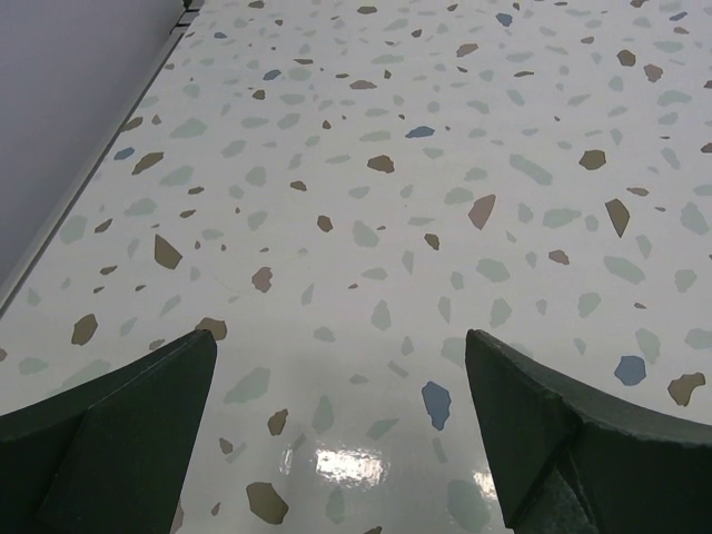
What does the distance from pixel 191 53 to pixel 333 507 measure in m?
0.39

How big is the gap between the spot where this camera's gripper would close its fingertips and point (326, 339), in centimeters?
7.4

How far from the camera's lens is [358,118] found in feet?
1.03

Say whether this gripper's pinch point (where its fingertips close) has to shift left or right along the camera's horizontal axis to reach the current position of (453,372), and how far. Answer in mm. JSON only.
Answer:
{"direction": "right", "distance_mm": 50}

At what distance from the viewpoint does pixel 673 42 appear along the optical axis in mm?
318

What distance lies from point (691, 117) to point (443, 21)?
0.677 ft

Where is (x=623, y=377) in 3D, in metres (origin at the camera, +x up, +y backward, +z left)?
(-0.048, -0.192, -0.117)

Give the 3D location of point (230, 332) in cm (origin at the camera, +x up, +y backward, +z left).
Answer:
(-3.3, -23.0, 7.0)

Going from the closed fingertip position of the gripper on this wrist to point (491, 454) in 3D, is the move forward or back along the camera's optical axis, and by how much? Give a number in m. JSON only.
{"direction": "back", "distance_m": 0.024}

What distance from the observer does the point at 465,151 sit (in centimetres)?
28.1

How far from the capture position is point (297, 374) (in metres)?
0.21

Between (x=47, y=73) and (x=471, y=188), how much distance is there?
12.91 inches

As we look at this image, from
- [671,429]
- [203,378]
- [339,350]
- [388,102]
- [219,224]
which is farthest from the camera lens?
[388,102]

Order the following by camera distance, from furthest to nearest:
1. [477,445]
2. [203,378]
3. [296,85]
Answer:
[296,85], [477,445], [203,378]

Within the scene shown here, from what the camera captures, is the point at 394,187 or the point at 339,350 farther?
the point at 394,187

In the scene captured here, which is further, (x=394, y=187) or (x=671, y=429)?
(x=394, y=187)

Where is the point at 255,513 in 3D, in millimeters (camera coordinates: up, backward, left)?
(-102, -180, 45)

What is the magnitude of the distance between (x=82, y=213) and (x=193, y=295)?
0.393ft

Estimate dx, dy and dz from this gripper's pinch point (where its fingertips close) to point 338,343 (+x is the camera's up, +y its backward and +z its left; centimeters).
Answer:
(-1.2, -7.0, 0.4)

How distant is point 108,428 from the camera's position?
3.36 inches

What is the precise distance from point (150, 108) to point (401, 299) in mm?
275

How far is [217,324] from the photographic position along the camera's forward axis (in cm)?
23.3

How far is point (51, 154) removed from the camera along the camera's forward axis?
12.91 inches

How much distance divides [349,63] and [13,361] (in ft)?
1.01

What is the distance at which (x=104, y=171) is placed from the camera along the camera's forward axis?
0.32 meters

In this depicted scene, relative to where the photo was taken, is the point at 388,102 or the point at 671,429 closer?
the point at 671,429

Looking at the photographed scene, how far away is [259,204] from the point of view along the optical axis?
0.912 feet
